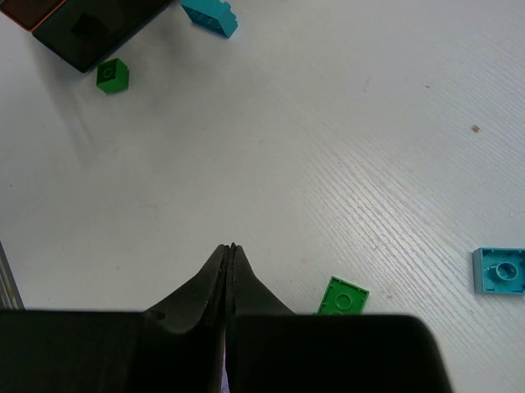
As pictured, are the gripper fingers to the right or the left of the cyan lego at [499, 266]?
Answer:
Left.
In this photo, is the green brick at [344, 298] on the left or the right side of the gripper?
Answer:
Right.
